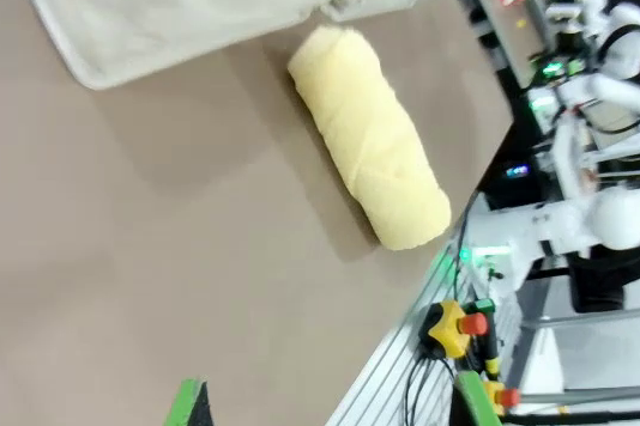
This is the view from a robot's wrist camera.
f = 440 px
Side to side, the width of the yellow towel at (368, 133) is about 8.2 cm.
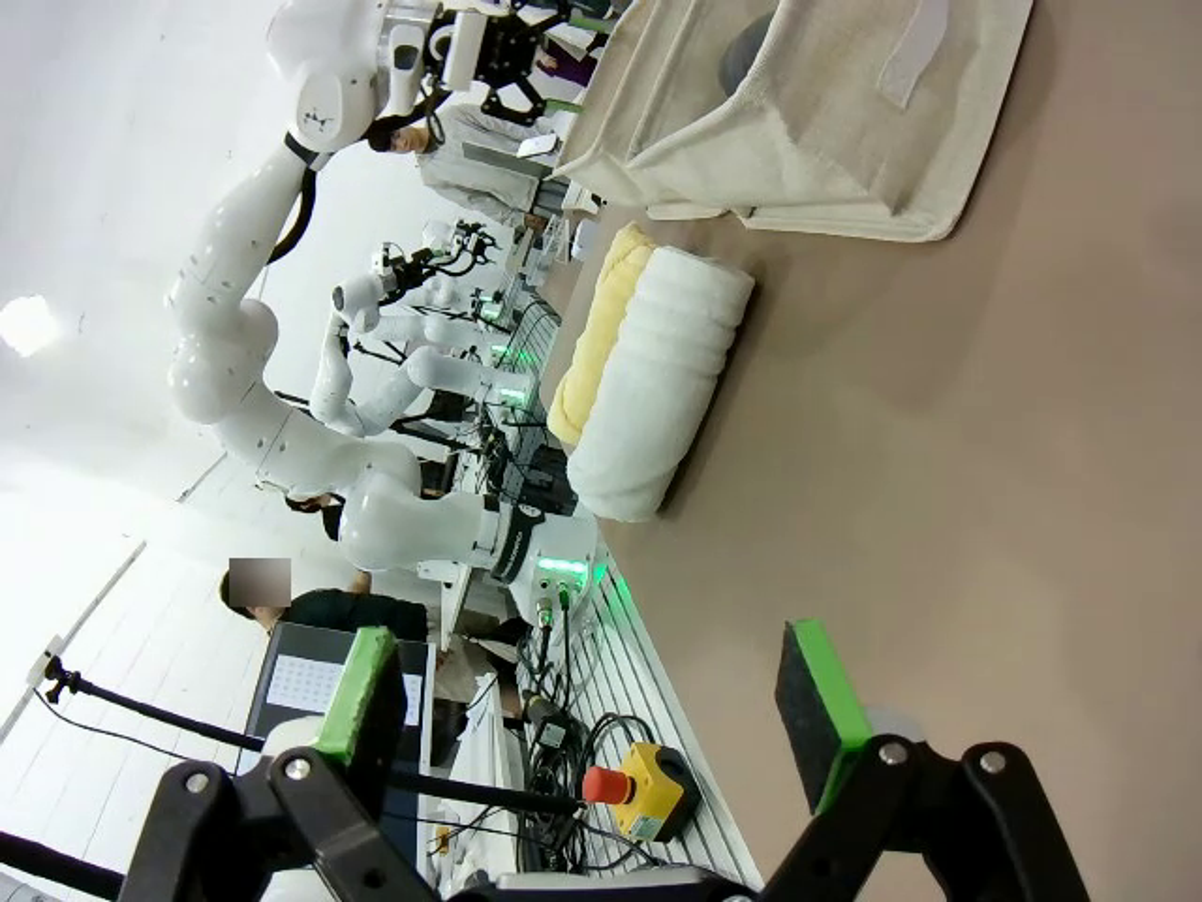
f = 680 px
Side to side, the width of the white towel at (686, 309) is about 8.2 cm.
